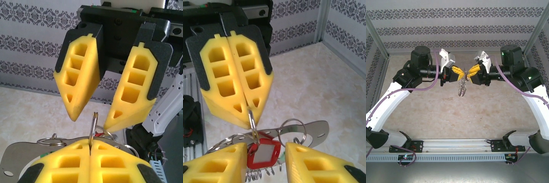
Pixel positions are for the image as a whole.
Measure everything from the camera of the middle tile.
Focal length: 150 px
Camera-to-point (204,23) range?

0.110 m

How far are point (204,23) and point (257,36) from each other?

0.041 m

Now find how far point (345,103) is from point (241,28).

0.593 m

